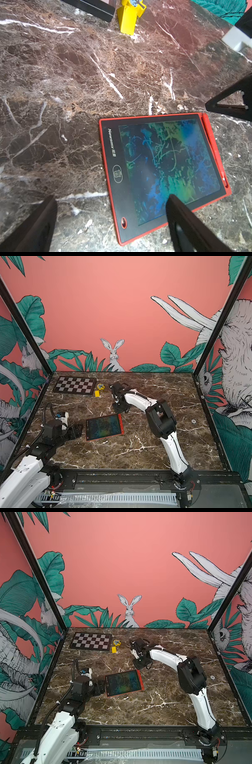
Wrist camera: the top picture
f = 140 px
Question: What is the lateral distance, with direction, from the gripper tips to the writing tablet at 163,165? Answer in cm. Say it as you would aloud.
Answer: eight centimetres right

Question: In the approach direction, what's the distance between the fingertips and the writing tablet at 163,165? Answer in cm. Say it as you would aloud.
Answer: ten centimetres

